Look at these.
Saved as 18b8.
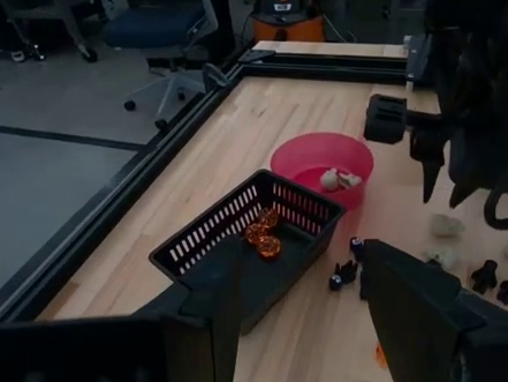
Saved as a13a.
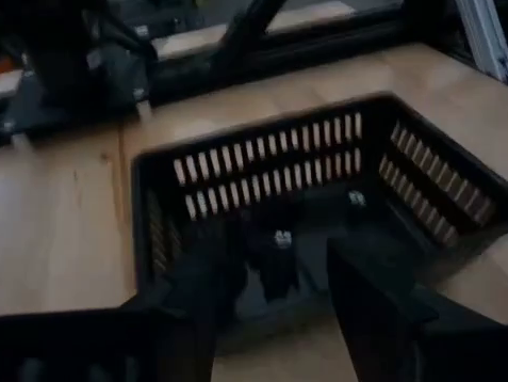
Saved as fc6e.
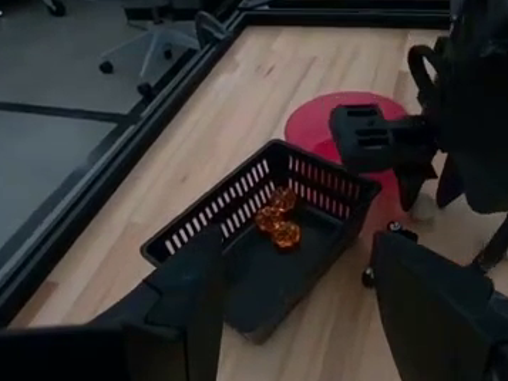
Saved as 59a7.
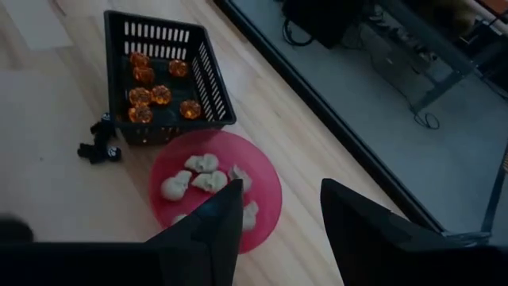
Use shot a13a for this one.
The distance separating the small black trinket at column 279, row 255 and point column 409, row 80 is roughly 9.0 inches.
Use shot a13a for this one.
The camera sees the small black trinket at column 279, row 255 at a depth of 7.1 inches.
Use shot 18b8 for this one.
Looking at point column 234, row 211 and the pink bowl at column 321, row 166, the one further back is the pink bowl at column 321, row 166.
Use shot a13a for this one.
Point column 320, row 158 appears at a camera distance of 8.1 inches.
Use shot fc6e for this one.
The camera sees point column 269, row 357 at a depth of 12.4 inches.
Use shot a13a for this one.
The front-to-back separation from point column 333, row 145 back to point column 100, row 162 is 2.7 inches.
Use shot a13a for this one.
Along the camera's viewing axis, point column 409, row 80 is 12.3 inches out.
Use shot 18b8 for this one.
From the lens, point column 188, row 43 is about 81.3 inches away.
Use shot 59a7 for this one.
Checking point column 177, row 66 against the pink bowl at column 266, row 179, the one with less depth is the pink bowl at column 266, row 179.
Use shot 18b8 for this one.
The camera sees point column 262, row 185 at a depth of 16.2 inches.
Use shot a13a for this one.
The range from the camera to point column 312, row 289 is 6.7 inches.
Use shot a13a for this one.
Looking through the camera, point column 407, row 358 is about 2.5 inches away.
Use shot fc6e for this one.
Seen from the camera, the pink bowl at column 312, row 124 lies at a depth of 17.9 inches.
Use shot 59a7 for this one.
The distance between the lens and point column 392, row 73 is 99.3 inches.
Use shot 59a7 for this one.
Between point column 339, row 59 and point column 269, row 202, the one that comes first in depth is point column 269, row 202.
